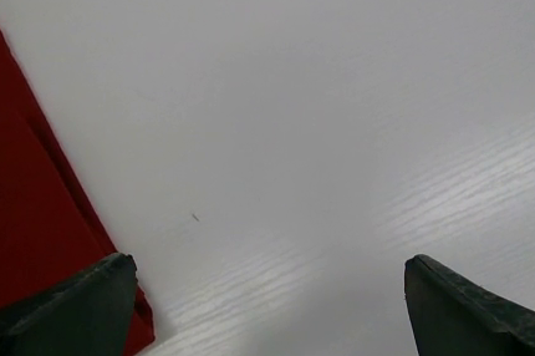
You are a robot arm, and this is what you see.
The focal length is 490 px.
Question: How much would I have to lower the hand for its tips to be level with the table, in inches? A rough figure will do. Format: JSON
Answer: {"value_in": 7}

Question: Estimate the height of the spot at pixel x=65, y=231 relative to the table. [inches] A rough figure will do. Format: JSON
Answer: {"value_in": 1}

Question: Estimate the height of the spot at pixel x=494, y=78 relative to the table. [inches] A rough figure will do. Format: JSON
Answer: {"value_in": 0}

